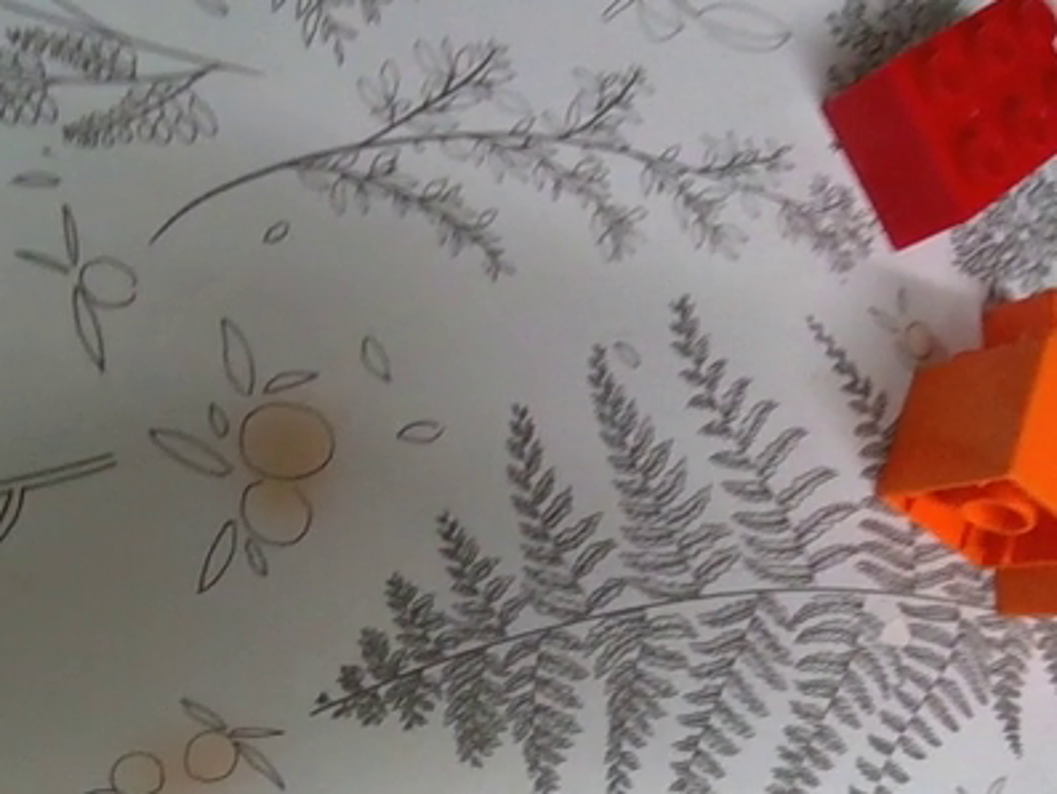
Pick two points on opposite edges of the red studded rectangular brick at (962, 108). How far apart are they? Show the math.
Real size ≈ 3.1 cm
Edges: (924, 41), (1008, 189)
Size in pixels = √((1008 − 924)² + (189 − 41)²) = 170 px
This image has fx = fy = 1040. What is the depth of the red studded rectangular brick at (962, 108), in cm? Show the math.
Depth = focal length × real size ÷ size in pixels = 1040 × 3.1 ÷ 170 = 19.0 cm
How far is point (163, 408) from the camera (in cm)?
13.7
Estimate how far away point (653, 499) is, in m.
0.173
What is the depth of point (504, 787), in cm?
15.6
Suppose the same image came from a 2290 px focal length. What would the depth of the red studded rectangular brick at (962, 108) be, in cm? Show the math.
Depth = focal length × real size ÷ size in pixels = 2290 × 3.1 ÷ 170 = 41.8 cm
